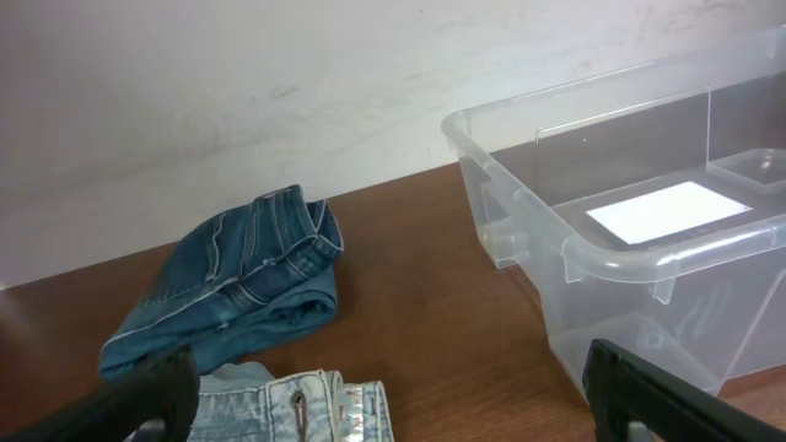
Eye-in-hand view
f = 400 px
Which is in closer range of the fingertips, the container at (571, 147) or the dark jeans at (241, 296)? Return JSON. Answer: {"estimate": "dark jeans"}
